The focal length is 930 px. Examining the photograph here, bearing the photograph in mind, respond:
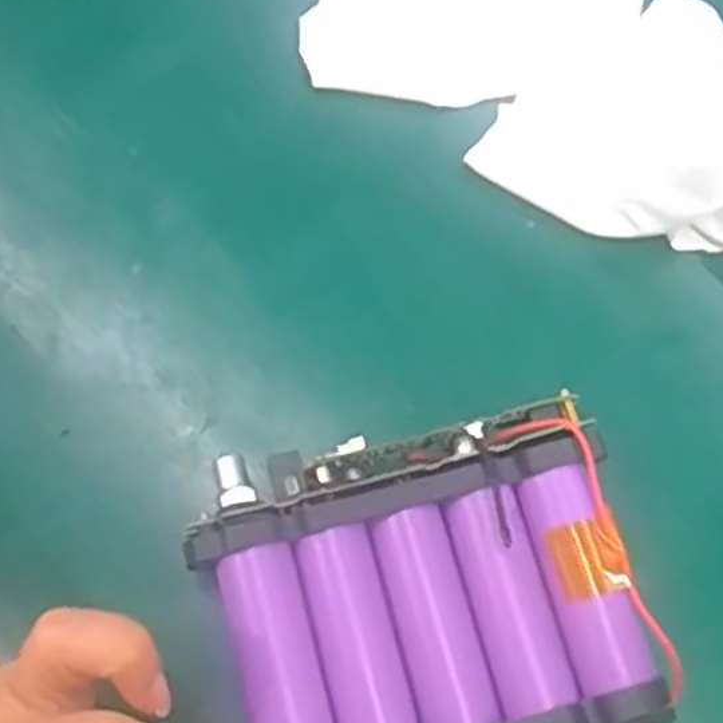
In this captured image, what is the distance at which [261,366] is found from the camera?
295 mm

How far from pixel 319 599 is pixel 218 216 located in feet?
0.441

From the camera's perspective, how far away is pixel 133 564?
273mm

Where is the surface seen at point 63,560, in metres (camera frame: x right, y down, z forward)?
(-0.087, 0.058, 0.274)

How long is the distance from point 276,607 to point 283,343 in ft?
0.283

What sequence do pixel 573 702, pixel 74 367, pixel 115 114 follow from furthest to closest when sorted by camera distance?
pixel 115 114 → pixel 74 367 → pixel 573 702

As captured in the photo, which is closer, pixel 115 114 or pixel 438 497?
pixel 438 497

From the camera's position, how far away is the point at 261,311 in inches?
11.87

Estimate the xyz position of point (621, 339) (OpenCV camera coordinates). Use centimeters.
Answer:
(8.5, -0.7, 30.5)

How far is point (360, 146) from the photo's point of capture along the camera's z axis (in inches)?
12.73

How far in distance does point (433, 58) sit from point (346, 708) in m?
0.215

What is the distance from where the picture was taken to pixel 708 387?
30.0cm

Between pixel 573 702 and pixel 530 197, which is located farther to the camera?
pixel 530 197

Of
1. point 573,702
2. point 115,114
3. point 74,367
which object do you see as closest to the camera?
point 573,702

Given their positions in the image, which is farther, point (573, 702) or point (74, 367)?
point (74, 367)

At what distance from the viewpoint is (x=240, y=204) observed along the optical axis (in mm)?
316

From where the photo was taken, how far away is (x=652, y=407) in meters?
0.299

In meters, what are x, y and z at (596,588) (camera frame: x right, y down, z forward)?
(0.063, 0.061, 0.250)

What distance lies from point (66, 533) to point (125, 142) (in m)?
0.134

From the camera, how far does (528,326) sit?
11.95 inches

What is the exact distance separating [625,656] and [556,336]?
104 mm

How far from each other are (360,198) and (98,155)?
0.298 ft

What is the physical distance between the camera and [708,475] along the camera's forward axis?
291mm
